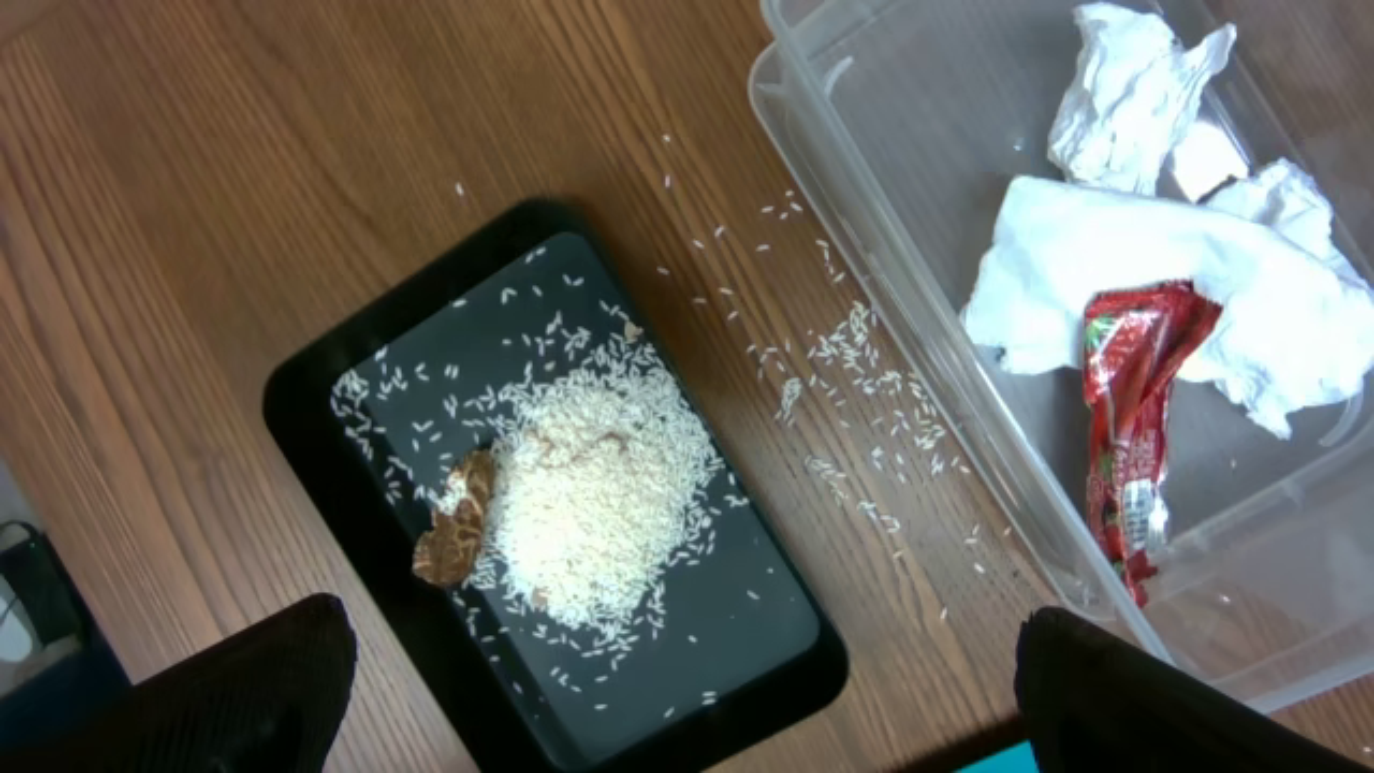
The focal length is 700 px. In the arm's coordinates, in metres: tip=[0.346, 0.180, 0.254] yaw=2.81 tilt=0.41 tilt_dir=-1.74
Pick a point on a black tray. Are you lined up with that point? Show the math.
Black tray: at (746, 645)
Spot straight below the gripper: (723, 428)
Error right in the image: about 0.013 m
Error up in the image: about -0.113 m
Image right, in the arm's axes = (cos(yaw), sin(yaw)) = (cos(2.81), sin(2.81)) = (-0.946, 0.326)
Image up, in the arm's axes = (-sin(yaw), cos(yaw)) = (-0.326, -0.946)
Move = error right * image right + error up * image up = 0.013 * (-0.946, 0.326) + (-0.113) * (-0.326, -0.946) = (0.025, 0.111) m
Goal = tip + move = (0.346, 0.180) + (0.025, 0.111) = (0.371, 0.291) m
Length of the move = sqrt(0.025^2 + 0.111^2) = 0.114 m
Lined up (within 0.02 m)? 0.114 >= 0.02, so no
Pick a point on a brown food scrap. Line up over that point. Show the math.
Brown food scrap: at (451, 544)
Spot straight below the gripper: (723, 428)
Error right in the image: about -0.134 m
Error up in the image: about -0.059 m
Image right, in the arm's axes = (cos(yaw), sin(yaw)) = (cos(2.81), sin(2.81)) = (-0.946, 0.326)
Image up, in the arm's axes = (-sin(yaw), cos(yaw)) = (-0.326, -0.946)
Move = error right * image right + error up * image up = -0.134 * (-0.946, 0.326) + (-0.059) * (-0.326, -0.946) = (0.146, 0.012) m
Goal = tip + move = (0.346, 0.180) + (0.146, 0.012) = (0.492, 0.192) m
Length of the move = sqrt(0.146^2 + 0.012^2) = 0.146 m
Lined up before the move (within 0.02 m)? 0.146 >= 0.02, so no
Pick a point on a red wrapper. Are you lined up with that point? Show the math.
Red wrapper: at (1147, 325)
Spot straight below the gripper: (723, 428)
Error right in the image: about 0.181 m
Error up in the image: about 0.053 m
Image right, in the arm's axes = (cos(yaw), sin(yaw)) = (cos(2.81), sin(2.81)) = (-0.946, 0.326)
Image up, in the arm's axes = (-sin(yaw), cos(yaw)) = (-0.326, -0.946)
Move = error right * image right + error up * image up = 0.181 * (-0.946, 0.326) + 0.053 * (-0.326, -0.946) = (-0.189, 0.009) m
Goal = tip + move = (0.346, 0.180) + (-0.189, 0.009) = (0.157, 0.189) m
Length of the move = sqrt((-0.189)^2 + 0.009^2) = 0.189 m
Lined up (within 0.02 m)? 0.189 >= 0.02, so no
